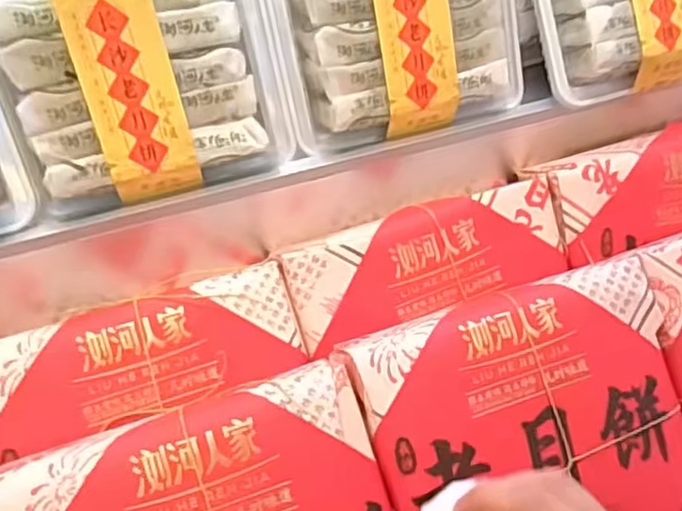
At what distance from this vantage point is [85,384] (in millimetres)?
418

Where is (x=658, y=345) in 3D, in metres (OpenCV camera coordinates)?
(0.196, 0.056, 0.420)

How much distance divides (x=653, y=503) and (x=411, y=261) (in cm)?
20.7

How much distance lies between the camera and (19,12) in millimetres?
397

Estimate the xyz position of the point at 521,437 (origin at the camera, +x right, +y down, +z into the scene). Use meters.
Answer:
(0.102, 0.103, 0.391)

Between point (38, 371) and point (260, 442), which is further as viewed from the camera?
point (38, 371)

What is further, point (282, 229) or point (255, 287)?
point (282, 229)

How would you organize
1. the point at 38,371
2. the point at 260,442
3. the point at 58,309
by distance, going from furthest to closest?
the point at 58,309 > the point at 38,371 > the point at 260,442

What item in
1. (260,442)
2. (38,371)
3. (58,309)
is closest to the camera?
(260,442)

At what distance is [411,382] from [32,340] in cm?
21.7

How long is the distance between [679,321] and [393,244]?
184mm

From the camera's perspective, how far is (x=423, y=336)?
0.39 metres

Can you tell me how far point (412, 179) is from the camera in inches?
20.88

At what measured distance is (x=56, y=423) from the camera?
0.41 metres

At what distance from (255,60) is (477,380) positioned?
24.0cm

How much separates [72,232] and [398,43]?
0.770 ft

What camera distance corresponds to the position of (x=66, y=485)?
0.35 metres

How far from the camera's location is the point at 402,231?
1.485ft

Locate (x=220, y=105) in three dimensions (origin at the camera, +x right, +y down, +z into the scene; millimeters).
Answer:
(-72, -90, 441)

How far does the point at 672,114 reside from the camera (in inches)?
22.42

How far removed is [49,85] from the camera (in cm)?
41.3

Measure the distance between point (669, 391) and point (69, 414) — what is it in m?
0.35

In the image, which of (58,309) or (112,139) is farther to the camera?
(58,309)
